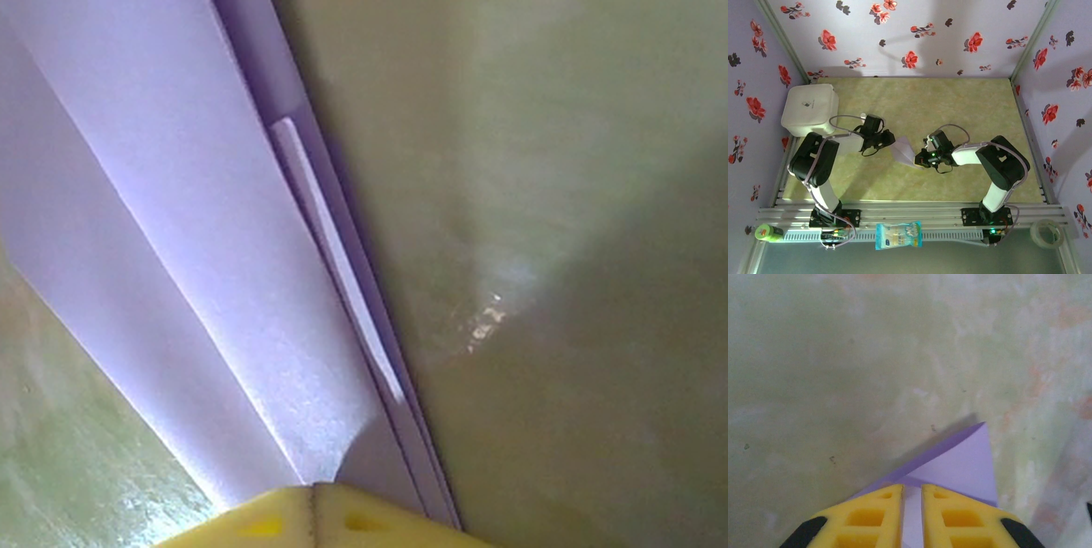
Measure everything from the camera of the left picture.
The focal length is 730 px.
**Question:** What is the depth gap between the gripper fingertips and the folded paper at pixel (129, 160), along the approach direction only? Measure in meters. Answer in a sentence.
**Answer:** The gripper's remaining advance to be level with the folded paper at pixel (129, 160) is 0.032m.

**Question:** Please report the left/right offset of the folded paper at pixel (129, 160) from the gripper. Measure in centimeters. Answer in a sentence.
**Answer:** The lateral offset of the folded paper at pixel (129, 160) from the gripper fingertips is 2.7cm left.

